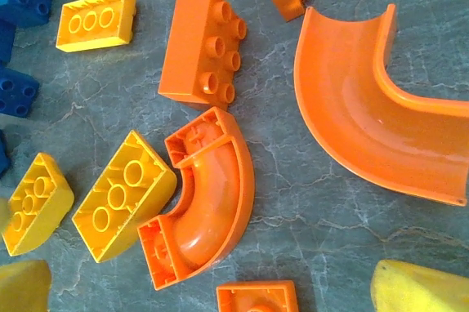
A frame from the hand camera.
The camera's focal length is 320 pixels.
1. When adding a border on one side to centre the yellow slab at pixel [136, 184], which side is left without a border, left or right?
right
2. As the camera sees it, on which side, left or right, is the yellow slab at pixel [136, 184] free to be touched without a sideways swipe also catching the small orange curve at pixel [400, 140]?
left
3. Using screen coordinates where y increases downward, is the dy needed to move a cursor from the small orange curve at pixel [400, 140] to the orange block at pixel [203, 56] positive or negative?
negative
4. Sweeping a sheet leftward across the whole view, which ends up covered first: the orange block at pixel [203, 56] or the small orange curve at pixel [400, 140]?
the small orange curve
